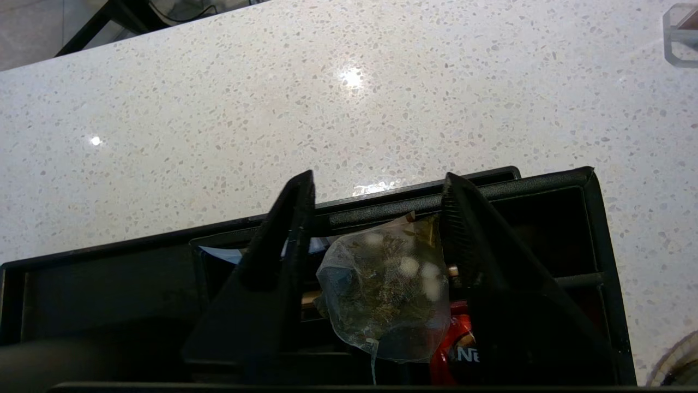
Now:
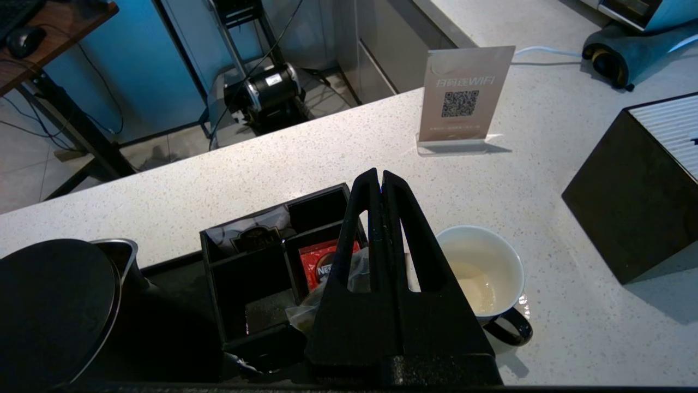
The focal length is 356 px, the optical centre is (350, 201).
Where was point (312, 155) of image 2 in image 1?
[432, 37]
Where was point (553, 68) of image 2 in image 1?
out of view
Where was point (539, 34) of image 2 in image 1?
out of view
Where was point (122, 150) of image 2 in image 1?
out of view
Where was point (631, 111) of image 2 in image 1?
out of view
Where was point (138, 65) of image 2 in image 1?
out of view
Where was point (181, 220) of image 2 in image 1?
[183, 148]
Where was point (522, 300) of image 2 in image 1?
out of view
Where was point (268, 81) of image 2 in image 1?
out of view
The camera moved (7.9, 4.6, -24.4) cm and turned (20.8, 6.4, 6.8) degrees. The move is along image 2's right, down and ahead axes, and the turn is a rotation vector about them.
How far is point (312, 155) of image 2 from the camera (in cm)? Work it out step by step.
Match in image 1: (432, 37)
Lens distortion: small
Corrected for the turn = (432, 37) rotated by (-20.8, -6.4, -6.8) degrees = (375, 173)
Shift in x = 375 - 312 = 63 px
Pixels from centre = 375 - 350 = 25 px
Depth = (focal length * move right - pixels from centre * move ahead) / shift = (356 * 7.9 - 25 * (-24.4)) / 63 = (2812.4 - (-610)) / 63 = 3422.4 / 63 = 54.3 cm
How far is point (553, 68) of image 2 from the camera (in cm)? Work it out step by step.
Match in image 1: out of view, so can't triangulate
Estimated depth ~ 61.4 cm
